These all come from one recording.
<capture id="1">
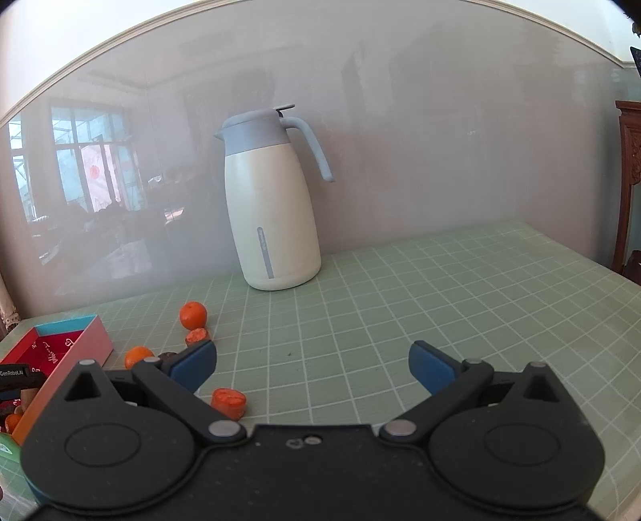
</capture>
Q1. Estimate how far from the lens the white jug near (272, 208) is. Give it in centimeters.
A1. roughly 40.5 centimetres

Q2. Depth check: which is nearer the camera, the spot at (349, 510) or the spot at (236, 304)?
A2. the spot at (349, 510)

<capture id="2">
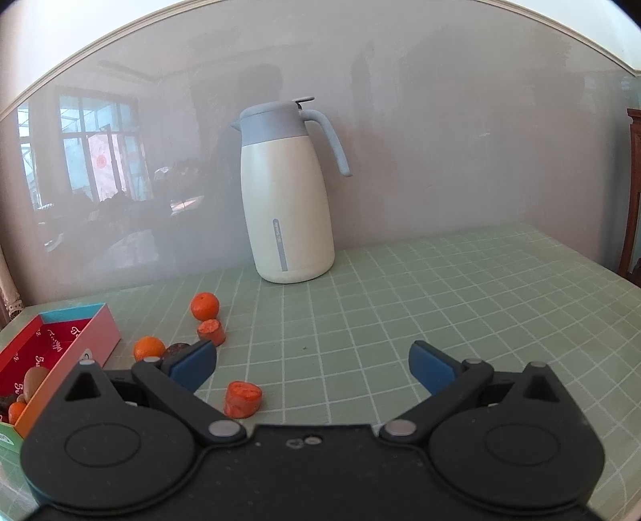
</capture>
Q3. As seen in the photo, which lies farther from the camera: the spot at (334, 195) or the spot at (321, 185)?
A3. the spot at (334, 195)

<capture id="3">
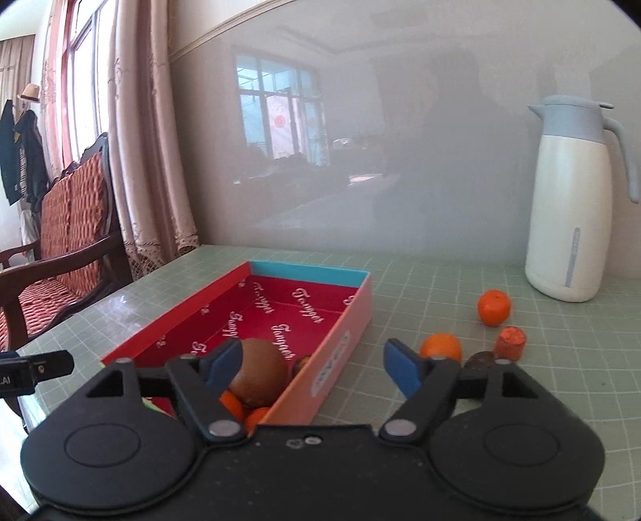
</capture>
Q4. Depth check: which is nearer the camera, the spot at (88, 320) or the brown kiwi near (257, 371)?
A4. the brown kiwi near (257, 371)

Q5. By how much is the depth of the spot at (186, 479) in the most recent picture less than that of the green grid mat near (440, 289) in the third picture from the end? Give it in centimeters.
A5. 33.0 centimetres

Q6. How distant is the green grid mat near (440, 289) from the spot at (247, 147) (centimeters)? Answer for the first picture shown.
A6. roughly 32.5 centimetres

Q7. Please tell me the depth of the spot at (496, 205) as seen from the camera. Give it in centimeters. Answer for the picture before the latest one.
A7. roughly 54.5 centimetres

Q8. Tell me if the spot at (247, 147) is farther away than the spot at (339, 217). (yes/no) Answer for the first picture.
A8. no

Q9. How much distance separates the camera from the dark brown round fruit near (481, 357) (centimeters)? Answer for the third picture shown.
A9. roughly 21.3 centimetres

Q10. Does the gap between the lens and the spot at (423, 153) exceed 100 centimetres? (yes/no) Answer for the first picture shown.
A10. no

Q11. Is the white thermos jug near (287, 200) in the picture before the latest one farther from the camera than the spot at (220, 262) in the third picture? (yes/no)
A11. no

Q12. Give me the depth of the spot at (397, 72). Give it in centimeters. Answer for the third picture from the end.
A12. roughly 45.1 centimetres

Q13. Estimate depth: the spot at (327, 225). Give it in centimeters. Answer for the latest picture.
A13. roughly 58.0 centimetres

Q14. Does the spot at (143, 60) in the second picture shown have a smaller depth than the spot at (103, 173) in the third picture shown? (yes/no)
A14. yes

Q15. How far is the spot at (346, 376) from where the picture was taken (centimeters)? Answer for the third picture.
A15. roughly 26.0 centimetres

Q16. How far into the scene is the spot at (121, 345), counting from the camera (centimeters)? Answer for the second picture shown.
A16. roughly 34.5 centimetres

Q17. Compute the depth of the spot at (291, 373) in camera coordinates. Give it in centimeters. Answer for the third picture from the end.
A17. roughly 27.9 centimetres

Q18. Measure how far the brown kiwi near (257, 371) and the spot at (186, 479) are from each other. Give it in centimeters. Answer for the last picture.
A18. roughly 18.6 centimetres

